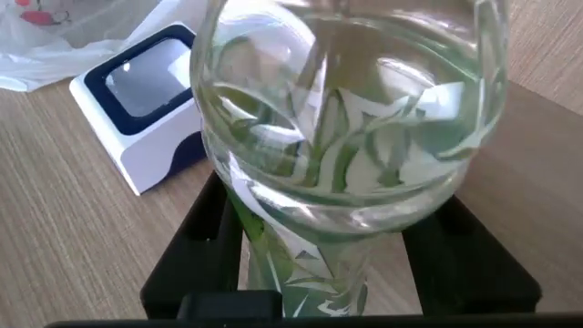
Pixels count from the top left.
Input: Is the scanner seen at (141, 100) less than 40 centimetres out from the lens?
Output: yep
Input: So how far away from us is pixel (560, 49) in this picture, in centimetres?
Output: 24.3
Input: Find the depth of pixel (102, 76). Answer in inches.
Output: 8.9
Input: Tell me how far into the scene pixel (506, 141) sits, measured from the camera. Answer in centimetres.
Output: 25.7
